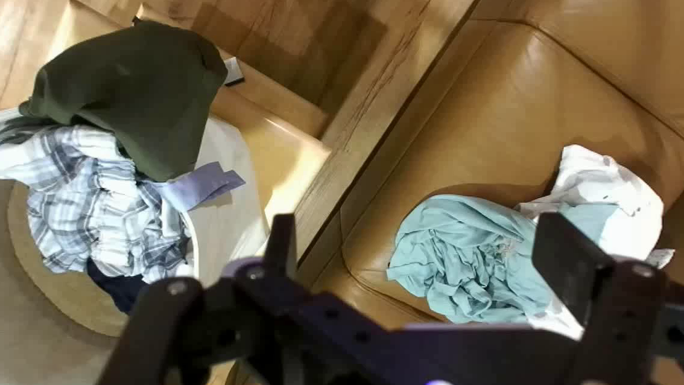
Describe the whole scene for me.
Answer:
The view looks down past a dark gripper at two groups of fabric. On the left, several cloths are piled in a round container, and on the right, more cloth lies crumpled on a tan, leather-like seat. A wood-look floor shows at the top.
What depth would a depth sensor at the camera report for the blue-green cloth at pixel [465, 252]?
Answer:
82.9 cm.
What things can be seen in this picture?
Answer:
There is a dark gripper, a round container of dark green, plaid and other cloths, a tan seat with teal and white cloth on it, and a wood-look floor.
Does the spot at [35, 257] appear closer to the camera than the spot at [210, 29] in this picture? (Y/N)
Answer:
Y.
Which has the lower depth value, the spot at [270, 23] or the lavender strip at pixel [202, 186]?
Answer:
The lavender strip at pixel [202, 186].
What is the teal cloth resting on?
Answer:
The teal cloth is resting on a tan, leather-like seat.
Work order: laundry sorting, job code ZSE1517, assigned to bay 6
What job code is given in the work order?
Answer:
ZSE1517
